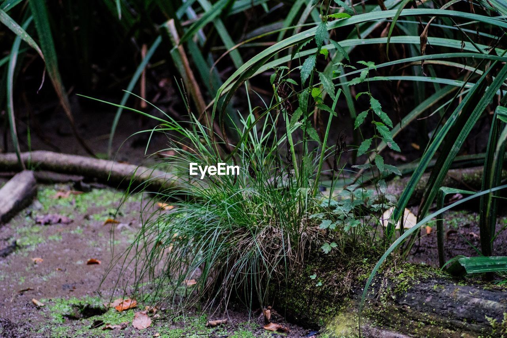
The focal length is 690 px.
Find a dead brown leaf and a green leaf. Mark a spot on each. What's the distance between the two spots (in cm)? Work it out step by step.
Dead brown leaf: at (52, 219), depth ~ 174.6 cm
Green leaf: at (130, 89), depth ~ 189.0 cm
Gap in the image plane ~ 38.4 cm
Depth gap = 189.0 - 174.6 = 14.4 cm
Total distance = sqrt(gap in the image plane**2 + depth gap**2) = sqrt(38.4**2 + 14.4**2) = 41.0 cm
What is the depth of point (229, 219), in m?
1.252
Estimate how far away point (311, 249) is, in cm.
125.3
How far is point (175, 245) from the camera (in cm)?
129.1
